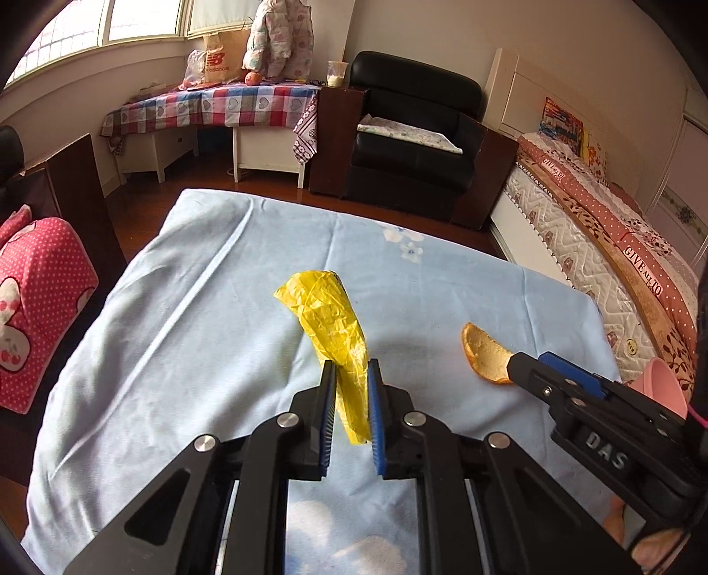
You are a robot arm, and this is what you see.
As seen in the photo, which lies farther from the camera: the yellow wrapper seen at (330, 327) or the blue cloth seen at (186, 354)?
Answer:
The blue cloth.
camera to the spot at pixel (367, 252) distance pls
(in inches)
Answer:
9.6 inches.
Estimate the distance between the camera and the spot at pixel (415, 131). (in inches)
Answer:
44.2 inches.
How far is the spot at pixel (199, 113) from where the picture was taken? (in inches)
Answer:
36.5 inches.
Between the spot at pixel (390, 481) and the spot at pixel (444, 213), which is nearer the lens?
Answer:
The spot at pixel (390, 481).
